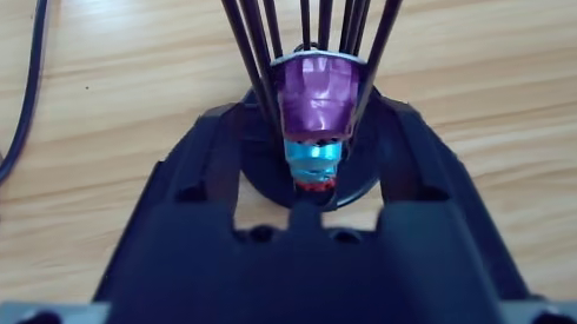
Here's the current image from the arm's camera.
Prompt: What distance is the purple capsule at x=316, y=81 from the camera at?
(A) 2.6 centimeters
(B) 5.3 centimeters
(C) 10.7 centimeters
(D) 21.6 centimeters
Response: (C) 10.7 centimeters

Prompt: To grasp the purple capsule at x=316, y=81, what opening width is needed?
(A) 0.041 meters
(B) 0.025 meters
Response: (B) 0.025 meters

